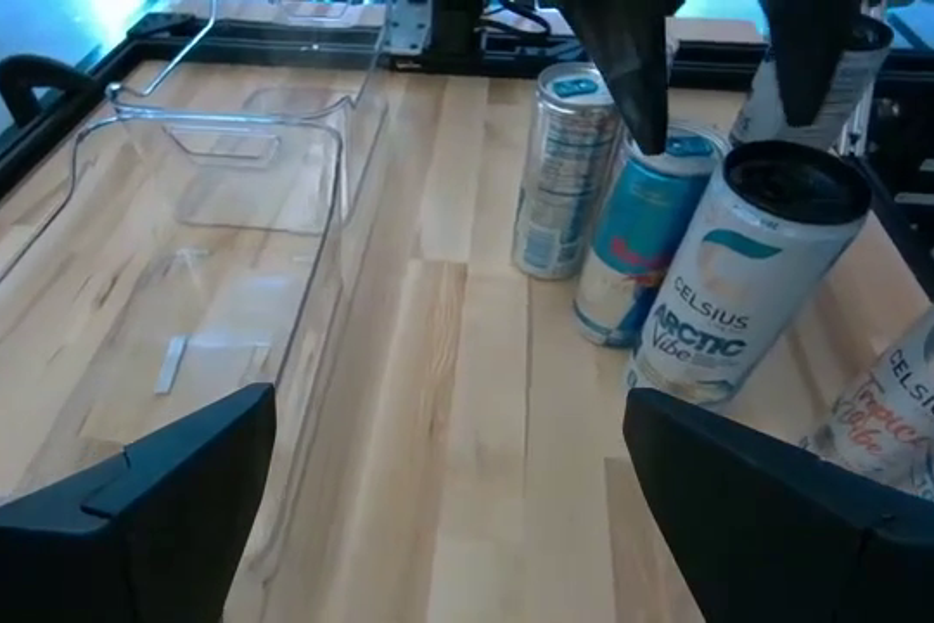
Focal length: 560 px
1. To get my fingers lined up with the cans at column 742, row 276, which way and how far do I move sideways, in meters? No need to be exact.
Around 0.13 m to the right.
